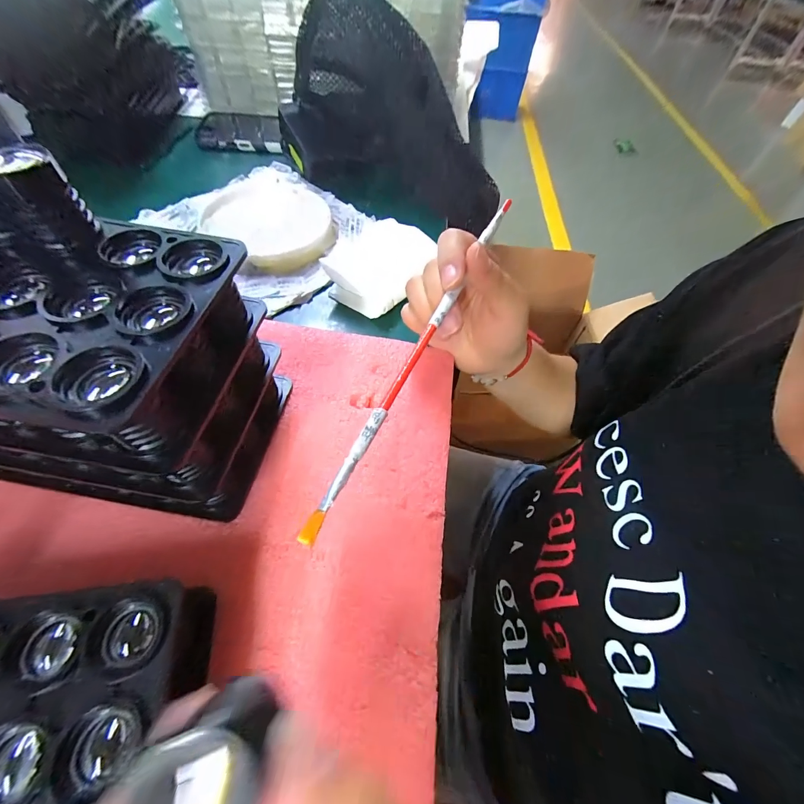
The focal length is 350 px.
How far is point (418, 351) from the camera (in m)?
0.181
